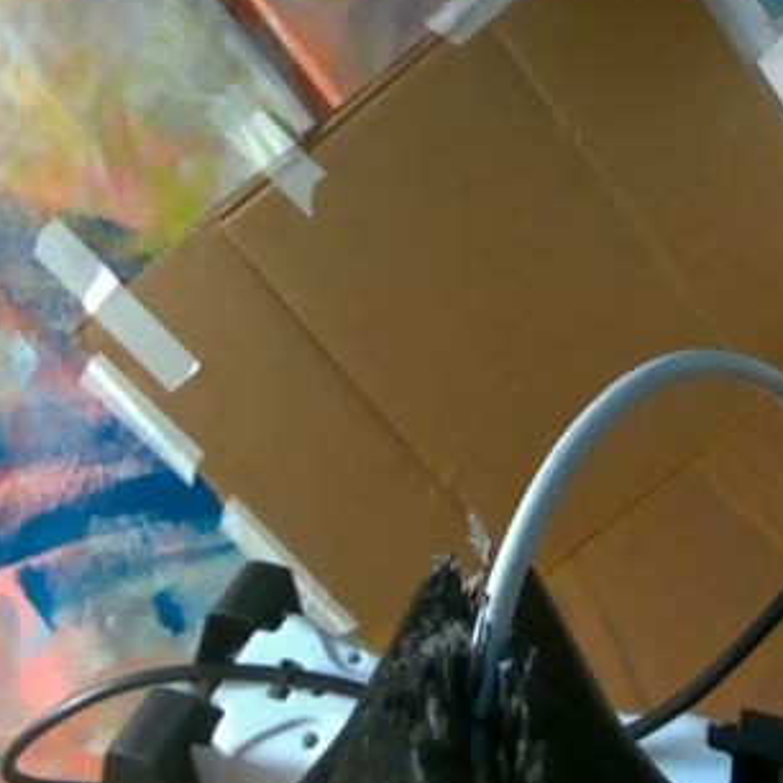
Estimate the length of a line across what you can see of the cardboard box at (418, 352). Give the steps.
Real size ≈ 80.8 cm
Edge pixels: (228, 495), (769, 90)
Size in pixels = √((769 − 228)² + (495 − 90)²) = 676 px
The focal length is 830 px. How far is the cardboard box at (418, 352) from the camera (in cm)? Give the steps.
Distance = focal length × real size / size in pixels = 830 × 80.8 / 676 = 99.2 cm
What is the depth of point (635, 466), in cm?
105.2
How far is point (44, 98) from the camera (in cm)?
90.4
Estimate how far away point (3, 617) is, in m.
1.00
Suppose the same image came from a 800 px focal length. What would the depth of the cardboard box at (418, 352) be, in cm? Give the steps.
Distance = focal length × real size / size in pixels = 800 × 80.8 / 676 = 95.6 cm
